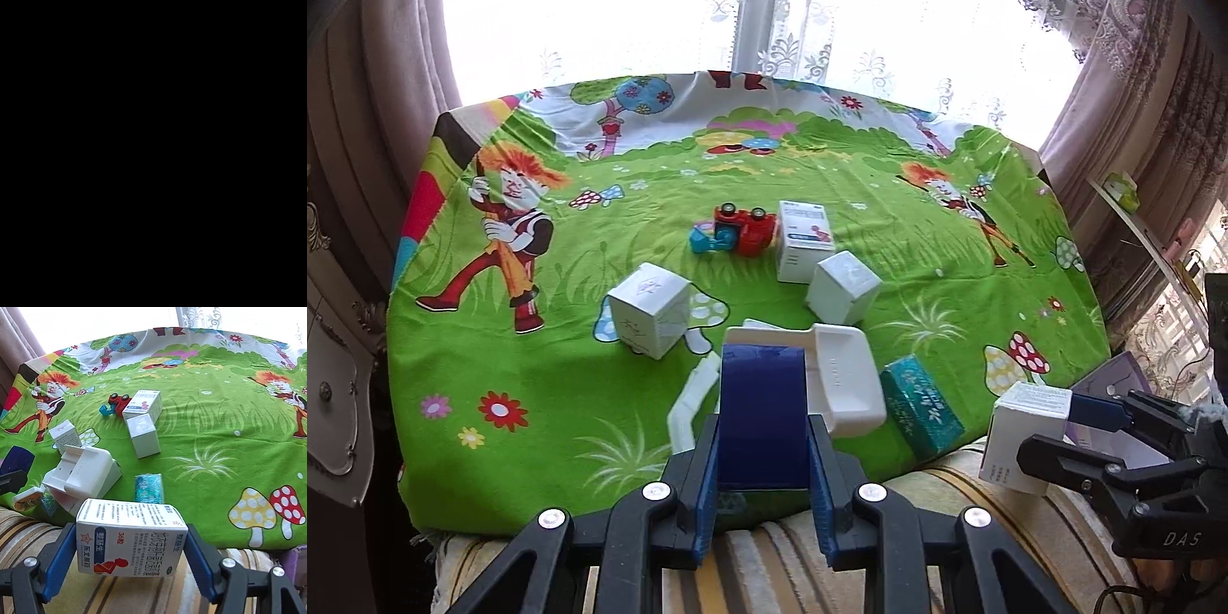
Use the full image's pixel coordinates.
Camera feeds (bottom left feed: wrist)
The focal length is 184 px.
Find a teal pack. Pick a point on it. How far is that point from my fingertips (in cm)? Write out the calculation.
Where the fingertips would meet: at (132, 527), depth ~ 12.9 cm
Teal pack: at (148, 488), depth ~ 20.5 cm
Ahead = object depth - fingertip depth = 20.5 - 12.9 = 7.6 cm
Right of the fingertips ~ 1.9 cm
Down from the fingertips ~ -2.3 cm
Straight-line distance = sqrt(ahead**2 + right**2 + down**2) = sqrt(7.6**2 + 1.9**2 + (-2.3)**2) = 8.2 cm
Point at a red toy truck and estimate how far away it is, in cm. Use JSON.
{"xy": [118, 403], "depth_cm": 31.5}
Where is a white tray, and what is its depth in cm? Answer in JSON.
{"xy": [82, 476], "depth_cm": 19.8}
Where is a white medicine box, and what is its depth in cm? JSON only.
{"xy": [130, 537], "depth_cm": 10.2}
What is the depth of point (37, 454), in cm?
34.1
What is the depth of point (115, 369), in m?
0.490
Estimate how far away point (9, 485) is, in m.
0.153
